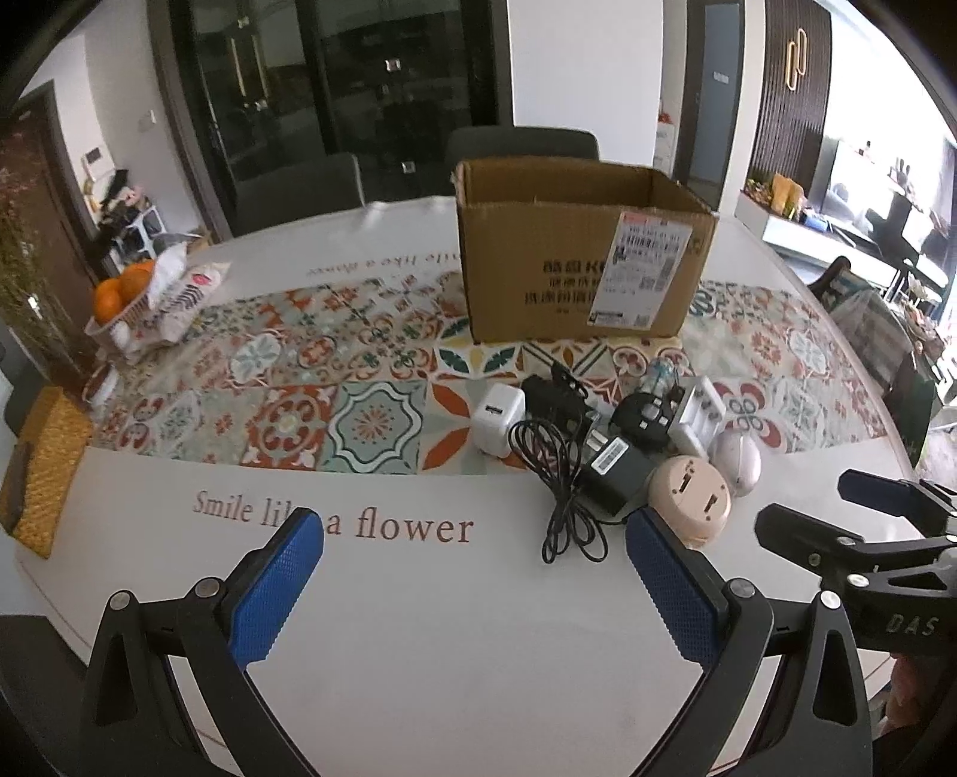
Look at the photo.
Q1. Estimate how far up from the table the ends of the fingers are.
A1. I'd estimate 139 millimetres.

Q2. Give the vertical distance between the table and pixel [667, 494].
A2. It's 37 millimetres up.

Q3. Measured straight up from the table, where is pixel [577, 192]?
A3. It's 114 millimetres up.

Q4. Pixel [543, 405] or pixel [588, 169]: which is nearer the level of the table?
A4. It's pixel [543, 405].

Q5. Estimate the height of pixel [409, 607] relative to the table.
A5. Its height is 0 millimetres.

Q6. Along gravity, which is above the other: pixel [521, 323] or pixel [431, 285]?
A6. It's pixel [521, 323].

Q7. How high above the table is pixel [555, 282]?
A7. Its height is 78 millimetres.

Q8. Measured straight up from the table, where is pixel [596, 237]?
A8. Its height is 125 millimetres.

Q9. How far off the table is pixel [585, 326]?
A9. Its height is 21 millimetres.

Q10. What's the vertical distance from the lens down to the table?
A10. The camera is at 264 millimetres.

